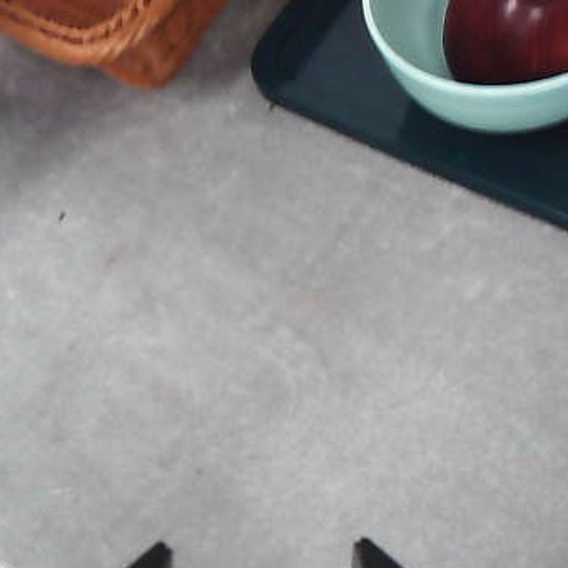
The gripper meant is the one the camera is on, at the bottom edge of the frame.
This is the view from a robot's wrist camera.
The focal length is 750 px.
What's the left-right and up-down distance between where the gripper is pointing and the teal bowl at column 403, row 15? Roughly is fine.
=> 2 inches to the right, 4 inches up.
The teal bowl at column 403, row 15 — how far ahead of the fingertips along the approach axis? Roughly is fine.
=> 10 inches.
